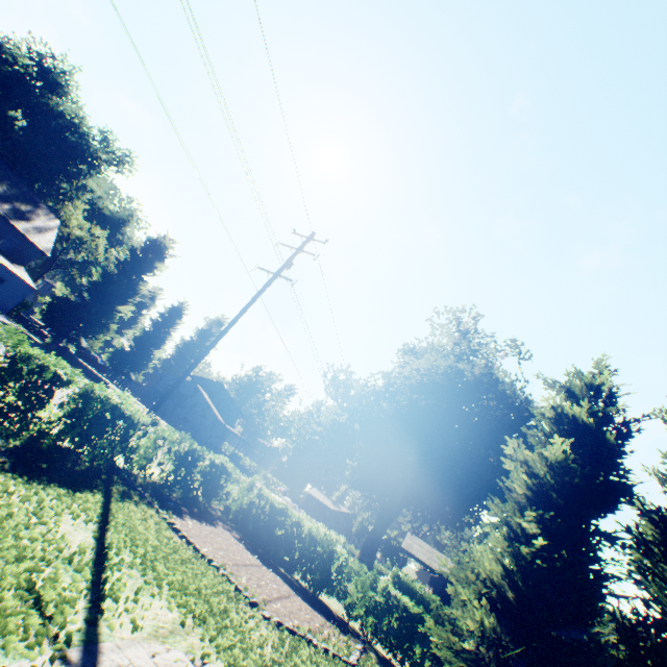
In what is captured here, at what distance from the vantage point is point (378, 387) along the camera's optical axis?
1179 inches

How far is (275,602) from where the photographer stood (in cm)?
886

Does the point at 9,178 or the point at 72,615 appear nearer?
the point at 72,615

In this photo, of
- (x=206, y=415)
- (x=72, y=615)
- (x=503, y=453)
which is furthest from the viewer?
(x=206, y=415)

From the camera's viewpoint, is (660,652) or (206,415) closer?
(660,652)

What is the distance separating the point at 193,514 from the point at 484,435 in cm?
2272

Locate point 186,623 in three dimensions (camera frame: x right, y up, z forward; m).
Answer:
(-2.27, -4.48, 5.14)

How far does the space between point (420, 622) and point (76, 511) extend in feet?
36.5

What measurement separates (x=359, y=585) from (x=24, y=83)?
205ft

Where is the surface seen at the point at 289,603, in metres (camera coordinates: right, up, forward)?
(-1.27, -7.73, 9.53)

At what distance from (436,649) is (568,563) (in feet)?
13.6

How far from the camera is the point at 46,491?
6.09m

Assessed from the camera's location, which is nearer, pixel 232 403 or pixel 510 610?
pixel 510 610

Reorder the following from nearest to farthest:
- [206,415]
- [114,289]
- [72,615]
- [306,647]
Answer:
[72,615]
[306,647]
[114,289]
[206,415]

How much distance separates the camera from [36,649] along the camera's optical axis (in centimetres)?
322

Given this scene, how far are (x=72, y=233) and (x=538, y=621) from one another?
2239 inches

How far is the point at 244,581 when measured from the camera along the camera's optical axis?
28.4ft

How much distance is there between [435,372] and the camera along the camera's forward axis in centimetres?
2484

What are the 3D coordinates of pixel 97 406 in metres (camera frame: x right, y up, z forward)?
(-5.78, -1.80, 8.17)

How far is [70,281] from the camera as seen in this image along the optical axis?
228ft

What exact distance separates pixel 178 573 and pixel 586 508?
11238 mm

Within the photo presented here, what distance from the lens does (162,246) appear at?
115 ft

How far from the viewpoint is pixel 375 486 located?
2727 cm
